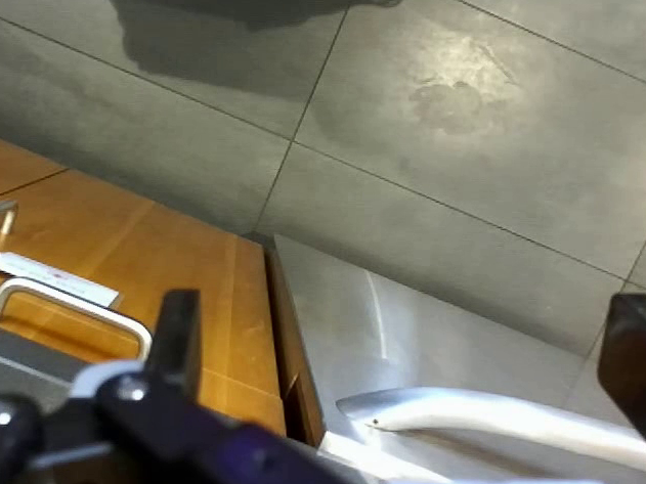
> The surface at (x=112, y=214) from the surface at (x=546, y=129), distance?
25.1 inches
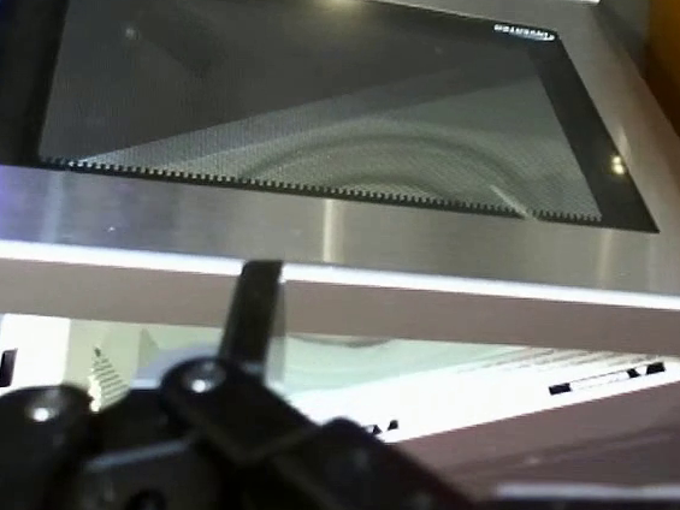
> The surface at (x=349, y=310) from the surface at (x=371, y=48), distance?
6.9 inches
